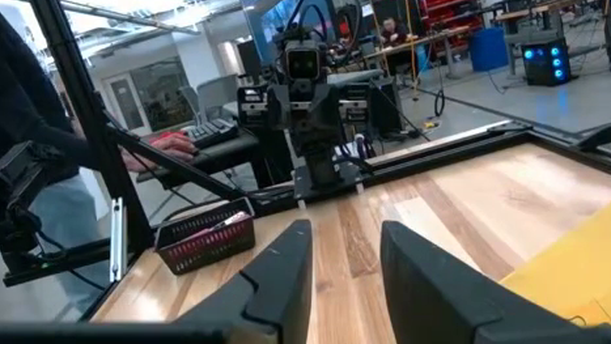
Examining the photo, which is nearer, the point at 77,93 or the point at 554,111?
the point at 77,93

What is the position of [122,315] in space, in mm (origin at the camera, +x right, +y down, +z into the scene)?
(-244, 191, 566)

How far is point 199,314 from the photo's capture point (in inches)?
2.45

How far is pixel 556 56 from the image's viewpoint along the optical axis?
4493 millimetres

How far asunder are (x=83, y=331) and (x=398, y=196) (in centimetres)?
67.7

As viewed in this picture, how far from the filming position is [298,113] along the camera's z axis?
0.591m

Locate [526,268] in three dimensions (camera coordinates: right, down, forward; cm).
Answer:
(16.3, 7.1, 31.2)

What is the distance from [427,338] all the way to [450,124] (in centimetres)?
433.7

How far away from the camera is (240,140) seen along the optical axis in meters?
1.267

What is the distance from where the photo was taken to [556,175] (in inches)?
23.34

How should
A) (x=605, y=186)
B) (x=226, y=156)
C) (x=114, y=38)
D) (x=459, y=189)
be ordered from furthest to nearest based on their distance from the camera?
(x=114, y=38) > (x=226, y=156) > (x=459, y=189) > (x=605, y=186)

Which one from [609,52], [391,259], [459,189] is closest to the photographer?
[391,259]

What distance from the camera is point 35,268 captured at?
808 mm

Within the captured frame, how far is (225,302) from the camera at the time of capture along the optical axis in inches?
2.57

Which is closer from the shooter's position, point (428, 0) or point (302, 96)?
point (302, 96)

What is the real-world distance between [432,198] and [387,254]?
1.891 feet

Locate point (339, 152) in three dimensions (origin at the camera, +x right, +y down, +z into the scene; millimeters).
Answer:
(66, -38, 821)

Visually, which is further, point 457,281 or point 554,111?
point 554,111

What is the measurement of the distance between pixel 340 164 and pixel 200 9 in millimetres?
4967

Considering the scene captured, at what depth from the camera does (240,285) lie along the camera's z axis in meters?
0.071

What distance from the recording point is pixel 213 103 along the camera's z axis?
3.640 m

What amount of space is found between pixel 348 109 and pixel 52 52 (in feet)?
1.639
